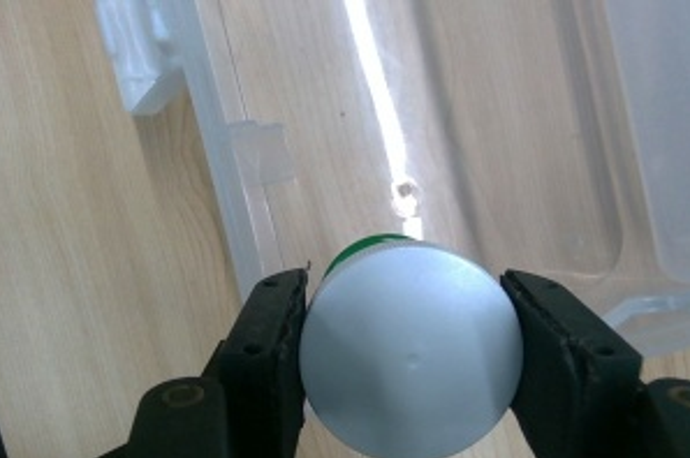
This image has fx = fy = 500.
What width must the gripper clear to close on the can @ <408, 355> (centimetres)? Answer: Just about 3.9 centimetres.
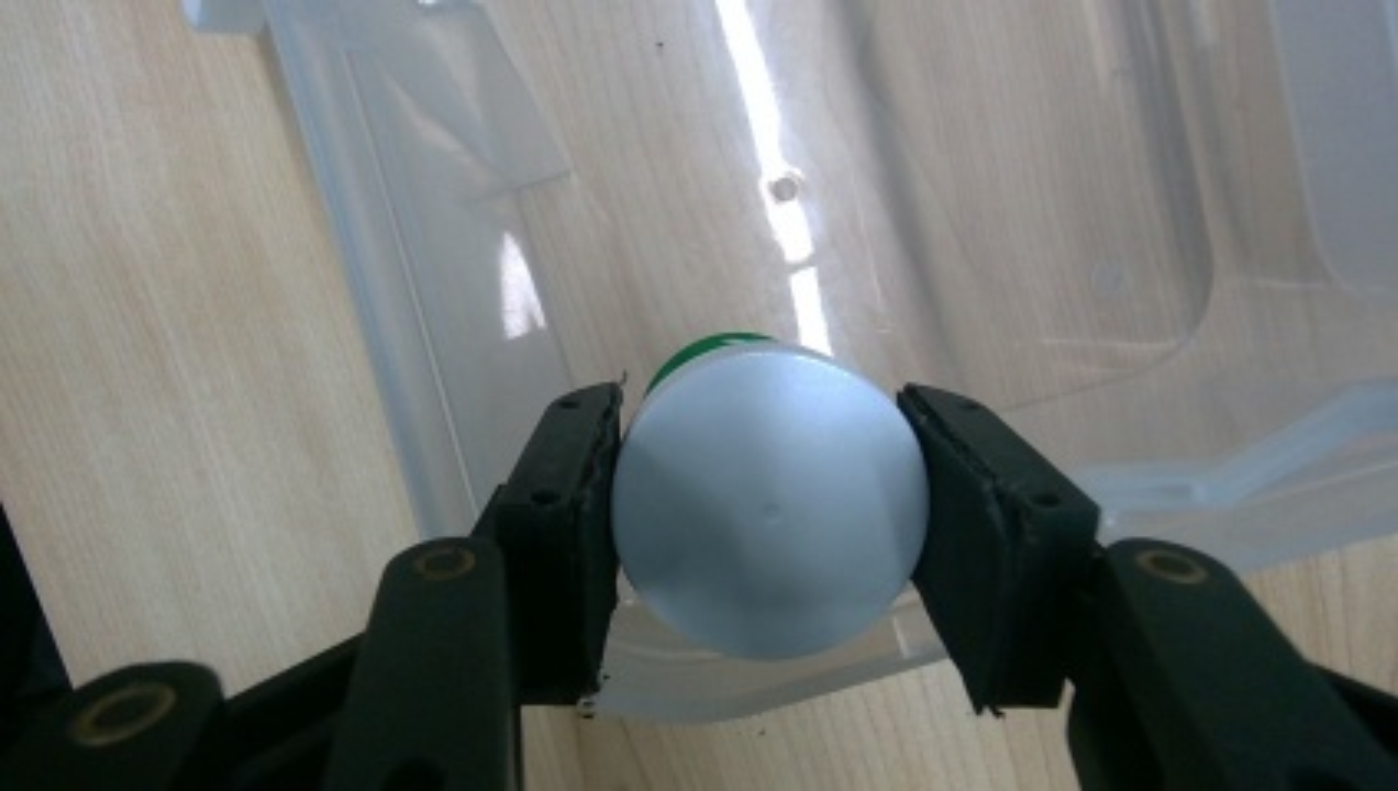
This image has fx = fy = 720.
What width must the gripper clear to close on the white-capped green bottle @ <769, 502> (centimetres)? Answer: Just about 3.9 centimetres.
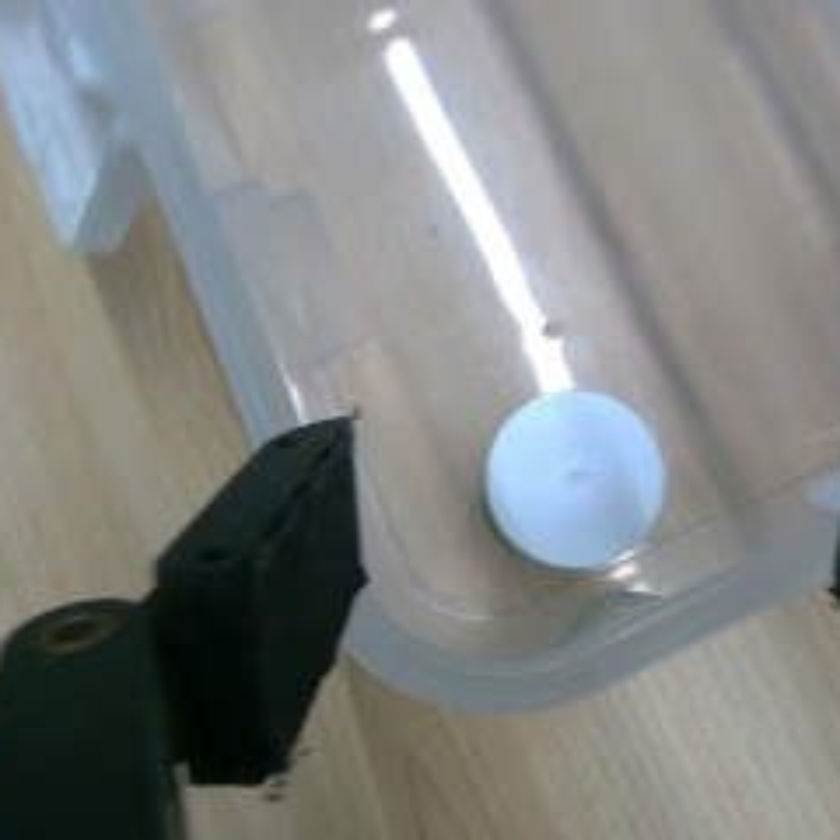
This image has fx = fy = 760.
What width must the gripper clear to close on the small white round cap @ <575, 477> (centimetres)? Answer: Just about 4.6 centimetres.
